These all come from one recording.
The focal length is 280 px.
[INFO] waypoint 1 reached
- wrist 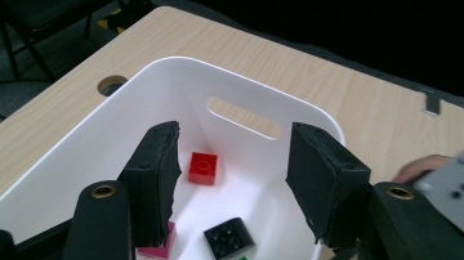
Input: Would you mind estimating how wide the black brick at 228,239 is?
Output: Approx. 41 mm
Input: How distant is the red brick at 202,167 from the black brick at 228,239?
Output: Approx. 88 mm
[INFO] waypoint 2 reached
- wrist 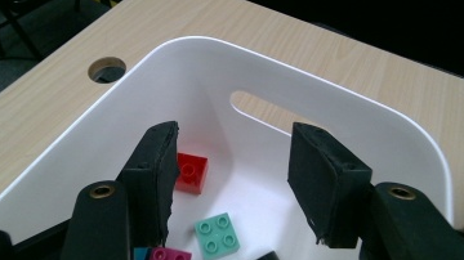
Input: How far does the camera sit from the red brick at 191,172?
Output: Approx. 266 mm
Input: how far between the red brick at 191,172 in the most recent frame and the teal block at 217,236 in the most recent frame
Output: Approx. 62 mm
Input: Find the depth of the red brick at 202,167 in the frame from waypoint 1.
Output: Approx. 334 mm
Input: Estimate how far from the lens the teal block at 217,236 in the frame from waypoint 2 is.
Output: Approx. 240 mm
